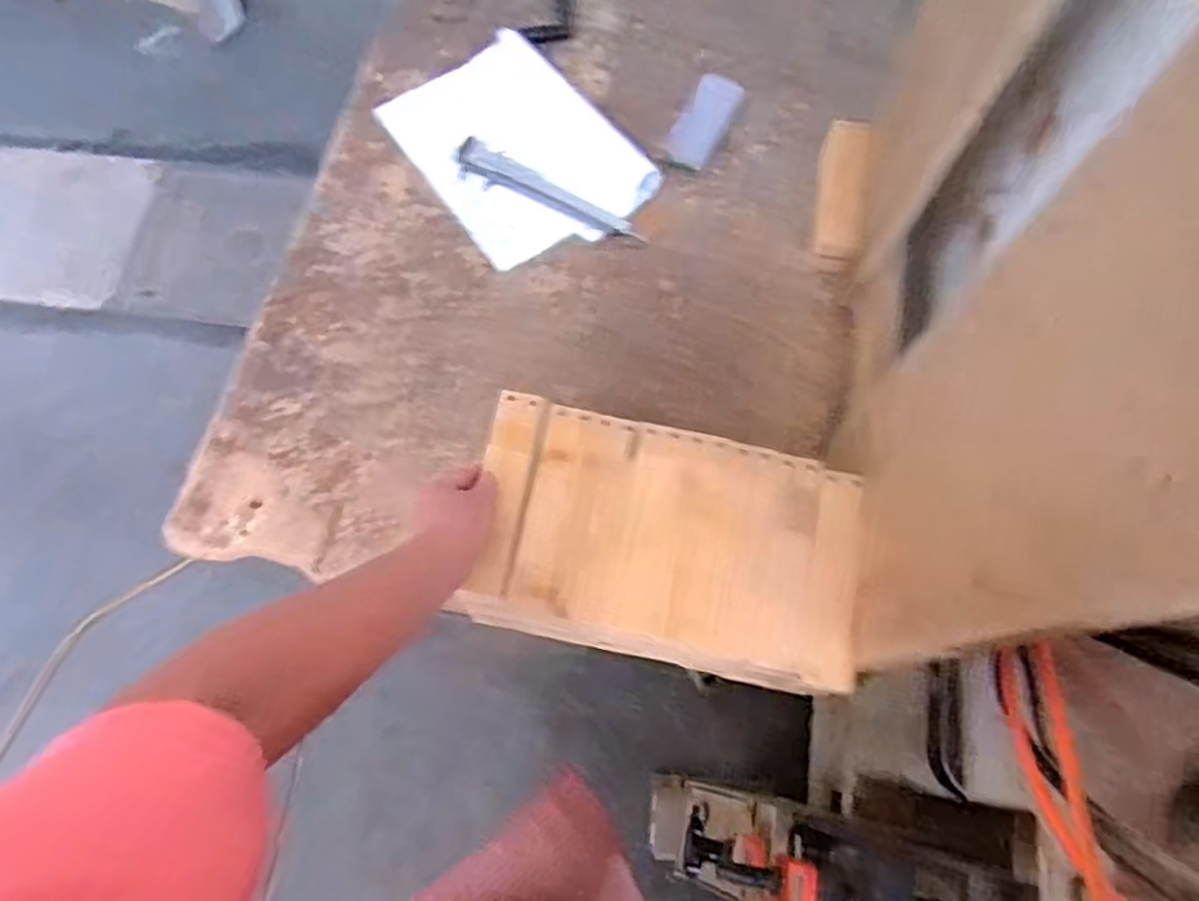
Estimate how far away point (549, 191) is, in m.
0.911
